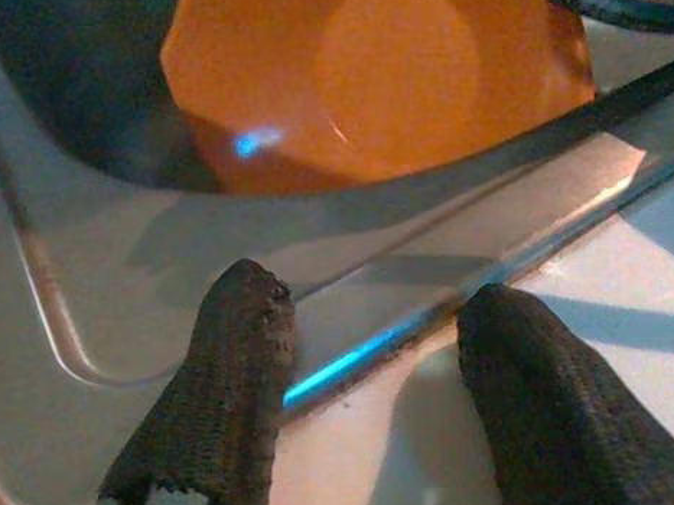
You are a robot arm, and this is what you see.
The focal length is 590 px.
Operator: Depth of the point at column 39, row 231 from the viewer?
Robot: 0.149 meters
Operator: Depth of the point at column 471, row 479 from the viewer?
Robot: 0.097 meters
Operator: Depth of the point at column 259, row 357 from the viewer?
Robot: 0.080 meters
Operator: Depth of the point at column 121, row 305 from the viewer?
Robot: 0.126 meters
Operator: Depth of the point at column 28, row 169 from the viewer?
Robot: 0.171 meters
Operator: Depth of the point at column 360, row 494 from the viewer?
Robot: 0.098 meters
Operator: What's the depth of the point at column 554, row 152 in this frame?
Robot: 0.143 meters
